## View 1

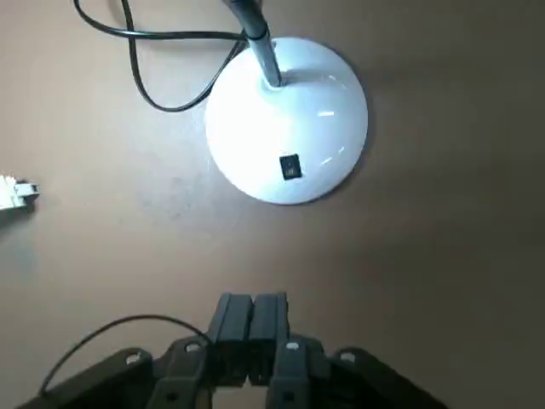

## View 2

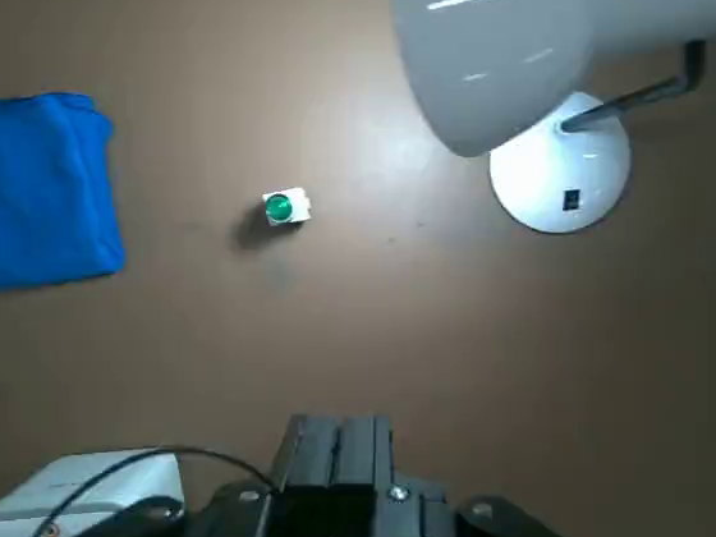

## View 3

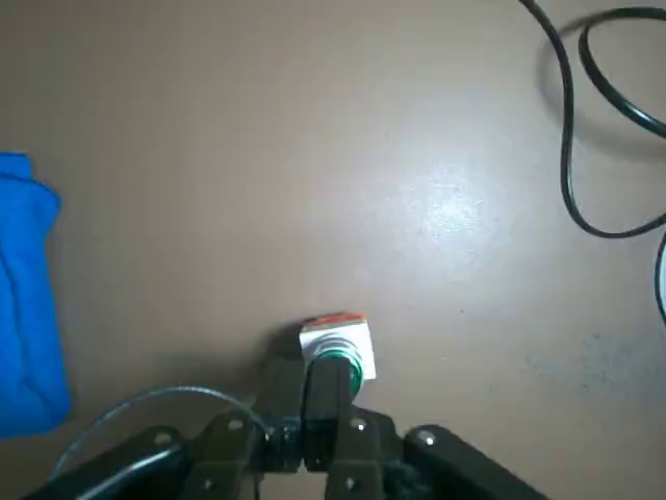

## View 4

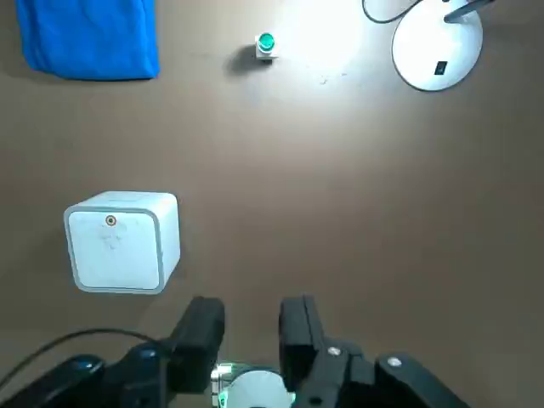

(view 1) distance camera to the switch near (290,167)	11 inches
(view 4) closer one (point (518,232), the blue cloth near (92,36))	The blue cloth near (92,36)
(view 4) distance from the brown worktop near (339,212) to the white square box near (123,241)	15 inches
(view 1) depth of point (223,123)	11 inches
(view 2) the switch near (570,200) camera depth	19 inches
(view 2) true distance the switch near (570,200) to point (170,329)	17 inches
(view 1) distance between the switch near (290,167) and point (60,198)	9 inches
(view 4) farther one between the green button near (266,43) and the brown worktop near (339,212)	The brown worktop
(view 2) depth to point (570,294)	20 inches
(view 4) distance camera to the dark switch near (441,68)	21 inches
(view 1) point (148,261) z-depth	13 inches
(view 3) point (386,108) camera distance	10 inches
